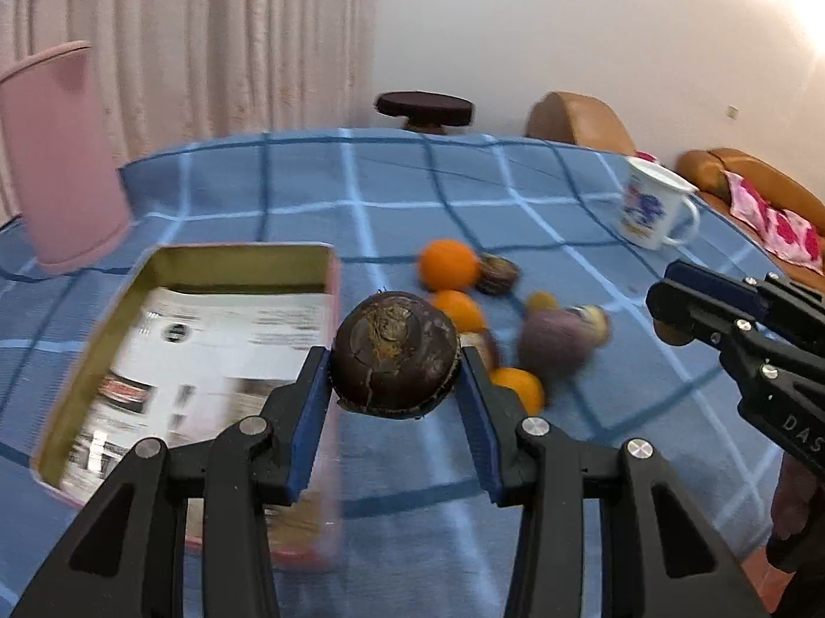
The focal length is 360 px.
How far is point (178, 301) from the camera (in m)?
0.253
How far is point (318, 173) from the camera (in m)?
0.424
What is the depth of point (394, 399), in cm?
10.0
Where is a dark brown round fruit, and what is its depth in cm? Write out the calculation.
Pixel: (394, 361)
Opposite edges: (334, 343), (458, 367)
Apparent span = √((458 − 334)² + (367 − 343)²) = 126 px
Actual span ≈ 3.9 cm
Distance from the camera = focal length × actual span ÷ apparent span = 360 × 3.9 ÷ 126 = 11.1 cm
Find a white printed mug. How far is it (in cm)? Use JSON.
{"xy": [653, 193], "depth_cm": 34.6}
